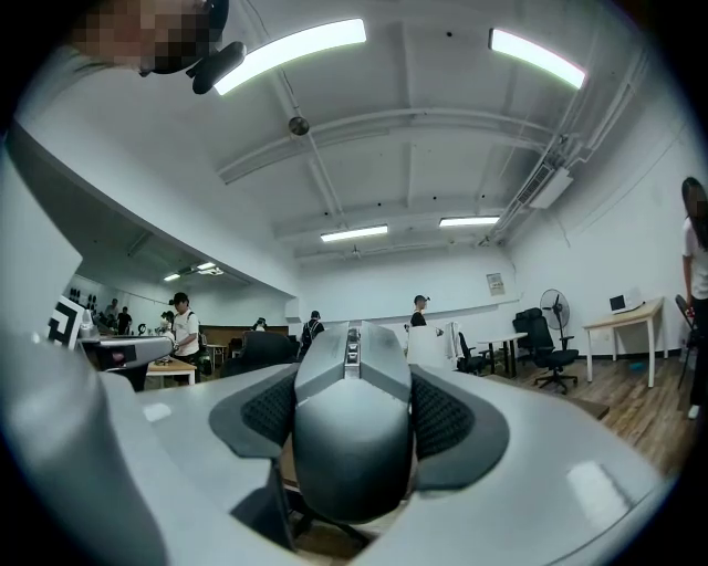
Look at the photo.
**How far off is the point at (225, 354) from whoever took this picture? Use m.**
4.391 meters or so.

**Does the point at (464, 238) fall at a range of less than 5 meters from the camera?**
yes

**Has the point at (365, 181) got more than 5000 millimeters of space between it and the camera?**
no

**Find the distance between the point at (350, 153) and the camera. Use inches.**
It's roughly 84.5 inches from the lens.

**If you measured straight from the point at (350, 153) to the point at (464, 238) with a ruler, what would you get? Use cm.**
approx 333.5 centimeters

